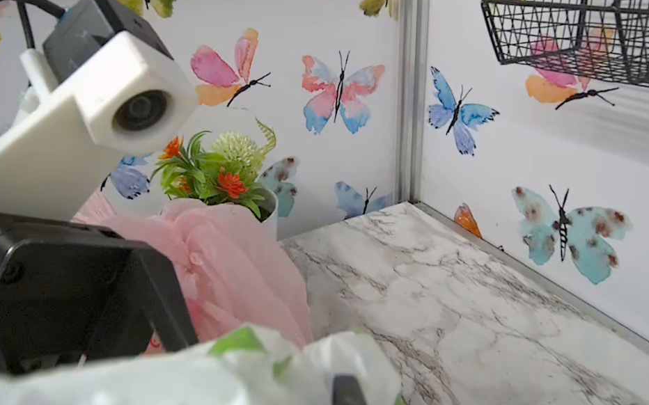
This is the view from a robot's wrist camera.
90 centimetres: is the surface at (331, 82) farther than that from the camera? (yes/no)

no

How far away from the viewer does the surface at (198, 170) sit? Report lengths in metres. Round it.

0.45 metres

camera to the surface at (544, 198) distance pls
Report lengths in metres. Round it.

0.60 metres

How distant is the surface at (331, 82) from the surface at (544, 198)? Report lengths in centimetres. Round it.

33 centimetres

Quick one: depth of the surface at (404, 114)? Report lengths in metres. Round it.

0.76 metres

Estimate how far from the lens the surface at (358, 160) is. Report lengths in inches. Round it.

30 inches

